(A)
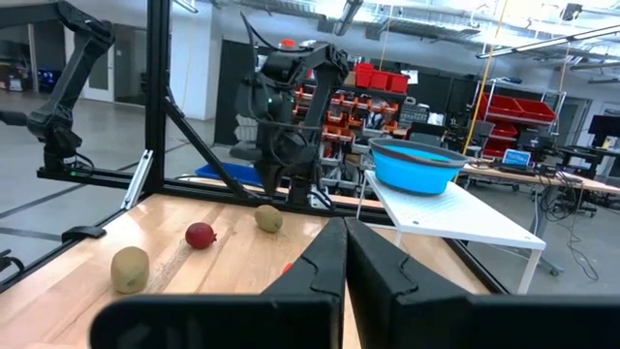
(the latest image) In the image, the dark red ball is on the left.
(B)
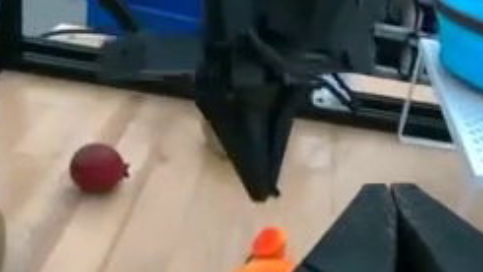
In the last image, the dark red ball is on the left.
